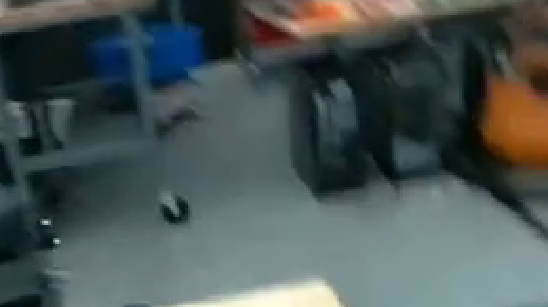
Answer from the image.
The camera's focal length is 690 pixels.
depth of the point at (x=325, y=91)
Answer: 2657 mm
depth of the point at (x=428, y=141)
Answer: 2862 mm
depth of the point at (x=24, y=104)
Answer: 2660 mm
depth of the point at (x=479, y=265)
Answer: 2290 mm
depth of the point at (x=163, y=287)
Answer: 2315 mm
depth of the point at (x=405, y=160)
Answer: 2866 mm
